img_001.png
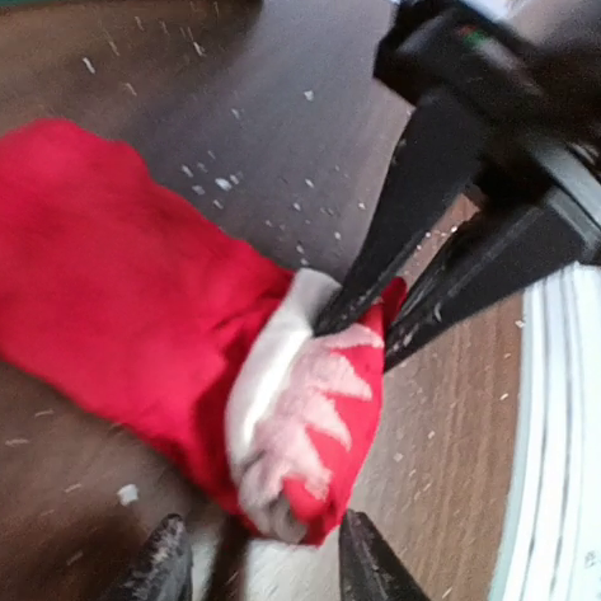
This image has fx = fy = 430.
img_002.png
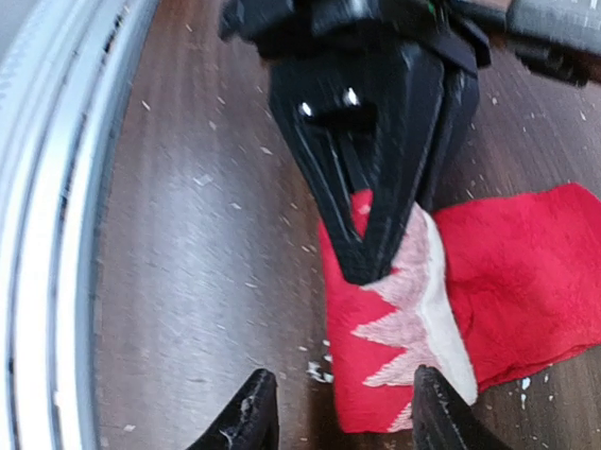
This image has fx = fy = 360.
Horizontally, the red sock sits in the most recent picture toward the right.
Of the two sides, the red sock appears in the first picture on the left.
